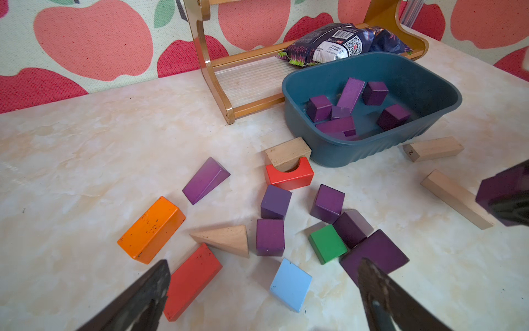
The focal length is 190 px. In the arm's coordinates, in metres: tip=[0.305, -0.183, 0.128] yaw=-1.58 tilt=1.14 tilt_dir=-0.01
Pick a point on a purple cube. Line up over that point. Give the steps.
Purple cube: pixel (326, 210)
Spot straight below the gripper: (262, 291)
Error right in the image ≈ 0.073 m
Error up in the image ≈ 0.070 m
Image right, in the arm's axes = (cos(yaw), sin(yaw)) = (cos(-1.58), sin(-1.58)) = (-0.009, -1.000)
Image up, in the arm's axes = (-sin(yaw), cos(yaw)) = (1.000, -0.009)
Move = error right · image right + error up · image up = 0.073 · (-0.009, -1.000) + 0.070 · (1.000, -0.009) = (0.069, -0.074) m
New position = tip + move = (0.305, -0.183) + (0.069, -0.074) = (0.374, -0.257) m
Distance to move = √(0.069² + (-0.074)²) = 0.101 m
Lined up before moving (within 0.02 m)? 0.101 ≥ 0.02, so no
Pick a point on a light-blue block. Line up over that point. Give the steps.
Light-blue block: pixel (289, 287)
Spot straight below the gripper: (262, 291)
Error right in the image ≈ 0.025 m
Error up in the image ≈ 0.000 m
Image right, in the arm's axes = (cos(yaw), sin(yaw)) = (cos(-1.58), sin(-1.58)) = (-0.009, -1.000)
Image up, in the arm's axes = (-sin(yaw), cos(yaw)) = (1.000, -0.009)
Move = error right · image right + error up · image up = 0.025 · (-0.009, -1.000) + 0.000 · (1.000, -0.009) = (0.000, -0.025) m
New position = tip + move = (0.305, -0.183) + (0.000, -0.025) = (0.305, -0.208) m
Distance to move = √(0.000² + (-0.025)²) = 0.025 m
Lined up before moving (within 0.02 m)? 0.025 ≥ 0.02, so no
